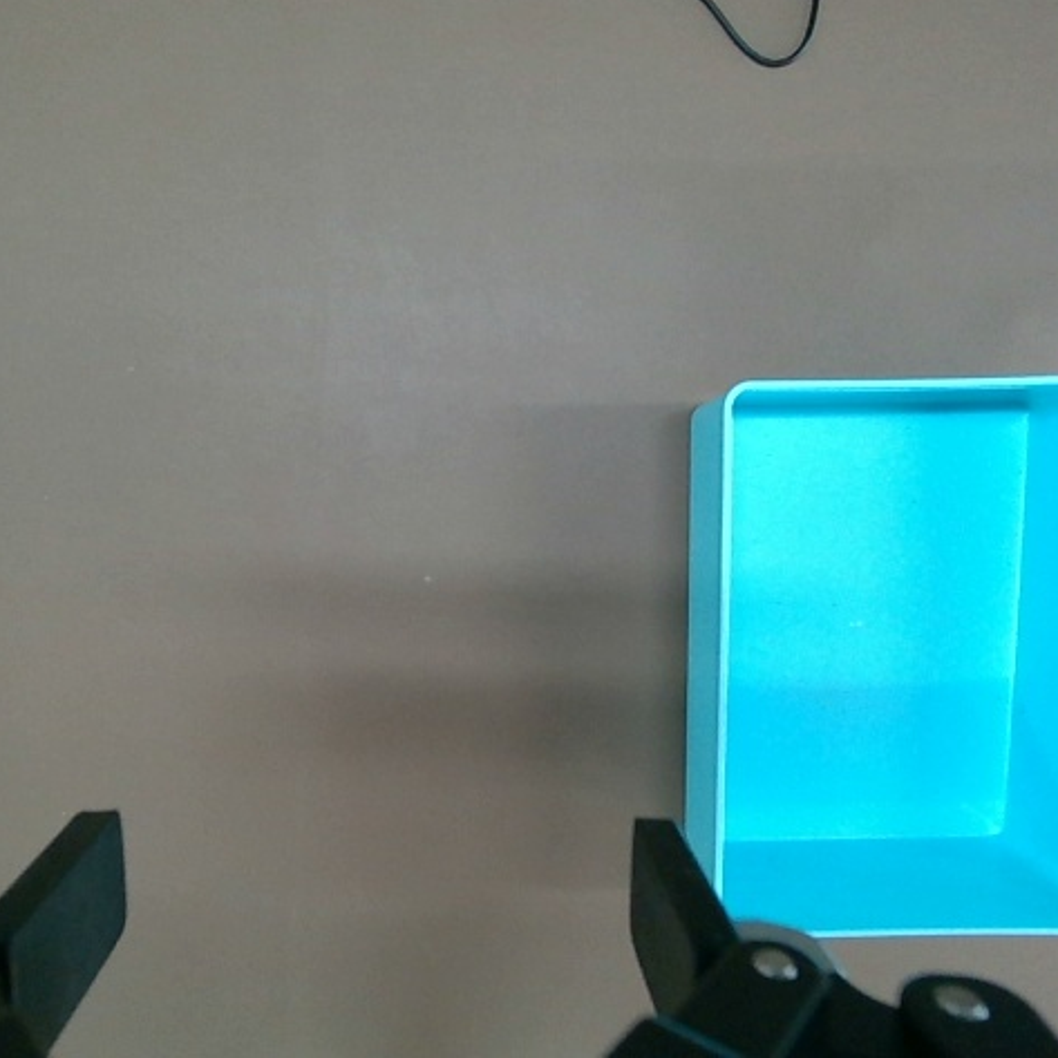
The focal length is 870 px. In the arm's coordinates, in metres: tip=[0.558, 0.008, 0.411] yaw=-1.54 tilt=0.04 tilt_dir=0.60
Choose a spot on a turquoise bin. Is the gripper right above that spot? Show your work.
Turquoise bin: pixel (707, 654)
Going straight down, the gripper lands at: (436, 564)
Error right in the image ~ 0.166 m
Error up in the image ~ -0.048 m
Image right, in the arm's axes = (cos(yaw), sin(yaw)) = (cos(-1.54), sin(-1.54)) = (0.031, -1.000)
Image up, in the arm's axes = (-sin(yaw), cos(yaw)) = (1.000, 0.031)
Move = error right * image right + error up * image up = 0.166 * (0.031, -1.000) + (-0.048) * (1.000, 0.031) = (-0.043, -0.167) m
Goal = tip + move = (0.558, 0.008) + (-0.043, -0.167) = (0.515, -0.159) m
Distance to move = sqrt((-0.043)**2 + (-0.167)**2) = 0.172 m
Lined up (within 0.02 m)? 0.172 >= 0.02, so no
